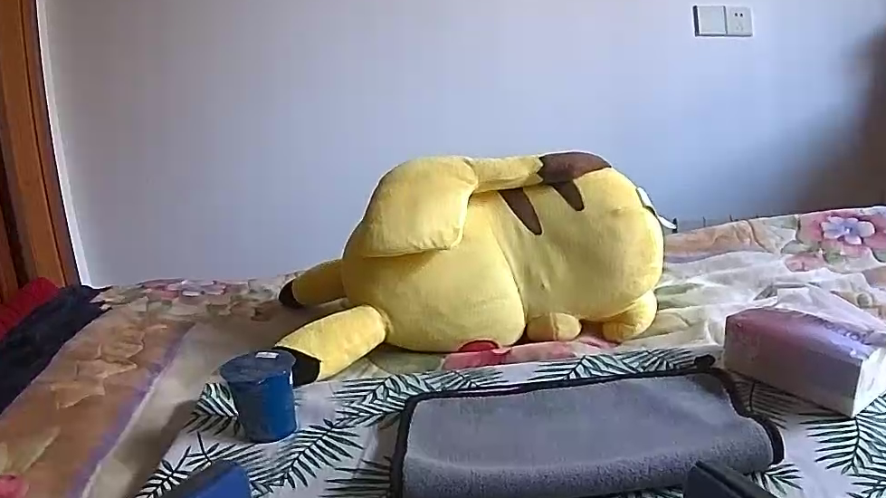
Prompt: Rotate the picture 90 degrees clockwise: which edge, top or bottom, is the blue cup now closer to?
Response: top

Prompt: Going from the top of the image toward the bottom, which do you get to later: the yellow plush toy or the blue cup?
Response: the blue cup

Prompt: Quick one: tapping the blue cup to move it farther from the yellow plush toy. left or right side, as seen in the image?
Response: right

